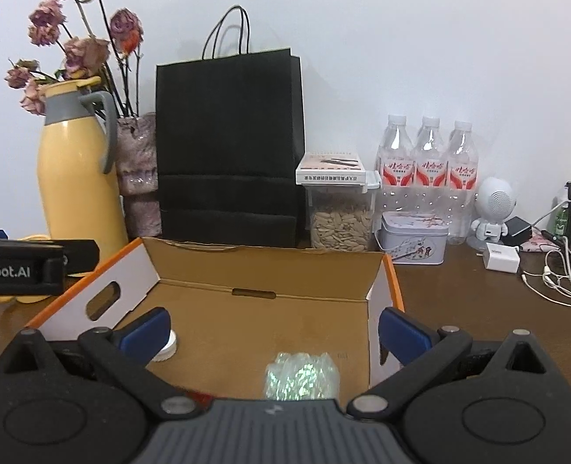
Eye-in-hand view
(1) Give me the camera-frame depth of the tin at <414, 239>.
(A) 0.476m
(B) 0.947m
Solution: (A) 0.476m
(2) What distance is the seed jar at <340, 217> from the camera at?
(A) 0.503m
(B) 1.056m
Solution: (A) 0.503m
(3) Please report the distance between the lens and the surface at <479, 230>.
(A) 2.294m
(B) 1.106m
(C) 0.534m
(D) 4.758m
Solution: (C) 0.534m
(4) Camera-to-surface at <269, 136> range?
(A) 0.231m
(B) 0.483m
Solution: (B) 0.483m
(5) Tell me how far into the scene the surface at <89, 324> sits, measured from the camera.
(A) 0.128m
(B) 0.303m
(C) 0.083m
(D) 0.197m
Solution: (B) 0.303m
